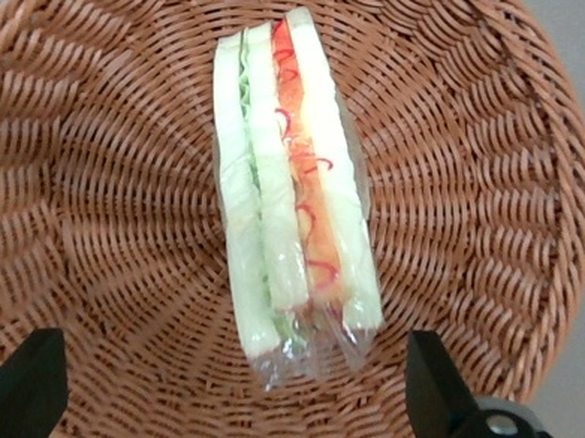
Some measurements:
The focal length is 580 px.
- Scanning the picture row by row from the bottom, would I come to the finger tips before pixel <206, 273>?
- Yes.
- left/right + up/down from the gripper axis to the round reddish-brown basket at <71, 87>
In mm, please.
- The alignment correction needed for the round reddish-brown basket at <71, 87> in the gripper frame is 90 millimetres left and 64 millimetres up.
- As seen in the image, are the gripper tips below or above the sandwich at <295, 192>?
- The gripper tips appear below the sandwich at <295, 192> in the image.
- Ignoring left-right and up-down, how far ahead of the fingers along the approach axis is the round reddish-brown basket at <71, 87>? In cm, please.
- The approach depth from the fingertips to the round reddish-brown basket at <71, 87> is about 12.9 centimetres.
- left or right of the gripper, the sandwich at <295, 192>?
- Relative to my fingers, the sandwich at <295, 192> is on my right.
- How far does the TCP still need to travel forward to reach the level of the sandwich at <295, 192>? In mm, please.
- For the fingertips to be even with the sandwich at <295, 192>, the arm must advance 55 millimetres.
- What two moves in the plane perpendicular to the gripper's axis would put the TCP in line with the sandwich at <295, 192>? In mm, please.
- The alignment correction needed for the sandwich at <295, 192> in the end effector's frame is 17 millimetres right and 30 millimetres up.
